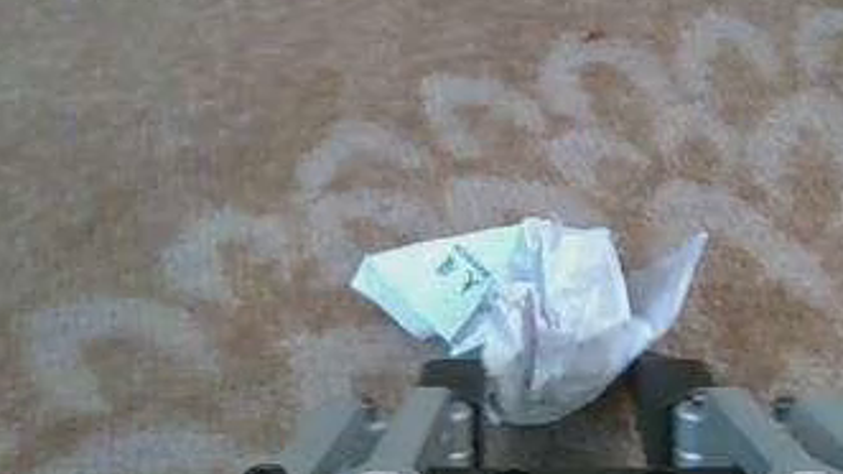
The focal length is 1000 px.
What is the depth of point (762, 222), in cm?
26.6
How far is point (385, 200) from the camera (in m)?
0.289
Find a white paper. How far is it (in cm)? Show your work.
Pixel: (533, 296)
Endpoints: (383, 310), (662, 333)
Size in pixels = √((662 − 383)² + (333 − 310)²) = 280 px
True size ≈ 7.0 cm
Depth = focal length × true size / size in pixels = 1000 × 7.0 / 280 = 25.0 cm
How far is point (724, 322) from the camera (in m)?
0.240
